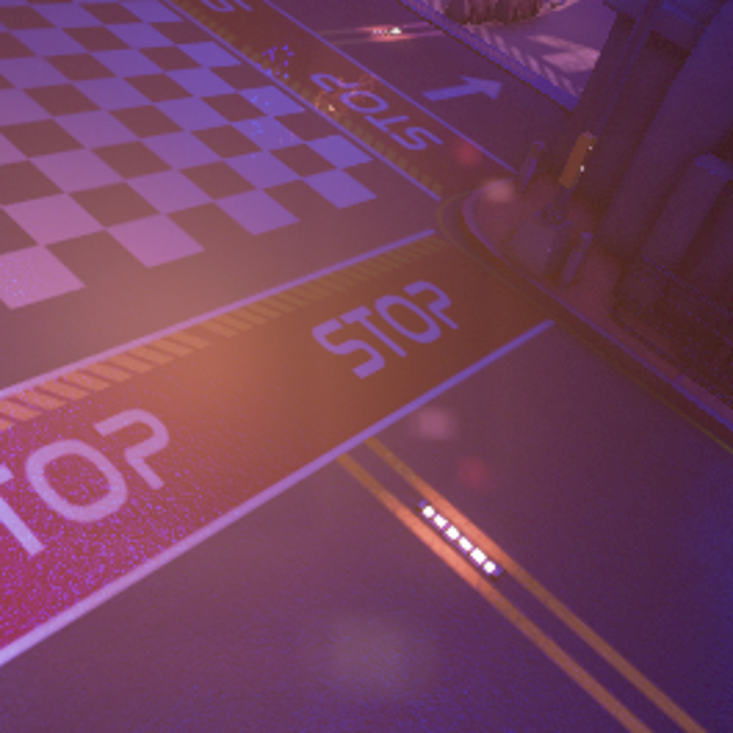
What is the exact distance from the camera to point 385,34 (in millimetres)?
20831

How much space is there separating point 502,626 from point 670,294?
6.95m

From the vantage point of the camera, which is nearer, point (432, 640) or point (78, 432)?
point (432, 640)

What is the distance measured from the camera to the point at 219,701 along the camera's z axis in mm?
7997

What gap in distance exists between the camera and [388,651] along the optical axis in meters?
8.73

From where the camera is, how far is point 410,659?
8723 mm

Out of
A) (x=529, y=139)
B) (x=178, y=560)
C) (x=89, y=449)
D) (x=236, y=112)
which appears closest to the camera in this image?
(x=178, y=560)

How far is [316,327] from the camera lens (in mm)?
11995

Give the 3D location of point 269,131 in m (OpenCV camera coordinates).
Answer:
(-1.64, -4.20, 15.64)

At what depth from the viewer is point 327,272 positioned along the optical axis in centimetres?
1299

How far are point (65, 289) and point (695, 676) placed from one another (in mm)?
8524

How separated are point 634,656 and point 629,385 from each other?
4.66 metres

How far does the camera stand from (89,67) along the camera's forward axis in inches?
610

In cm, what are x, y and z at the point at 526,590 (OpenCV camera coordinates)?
(179, 239, 968)

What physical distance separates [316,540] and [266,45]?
40.7 feet

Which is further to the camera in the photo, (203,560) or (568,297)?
(568,297)

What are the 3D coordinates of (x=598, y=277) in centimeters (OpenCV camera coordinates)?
(402, -155, 1471)

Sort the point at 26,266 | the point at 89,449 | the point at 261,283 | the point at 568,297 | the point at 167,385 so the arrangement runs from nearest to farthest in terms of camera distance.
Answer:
1. the point at 89,449
2. the point at 167,385
3. the point at 26,266
4. the point at 261,283
5. the point at 568,297

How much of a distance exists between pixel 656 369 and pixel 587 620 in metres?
4.91

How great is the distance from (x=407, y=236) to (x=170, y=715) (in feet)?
28.0

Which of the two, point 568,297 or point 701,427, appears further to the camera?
point 568,297

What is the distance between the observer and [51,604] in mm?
8262

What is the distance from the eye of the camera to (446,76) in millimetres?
20030
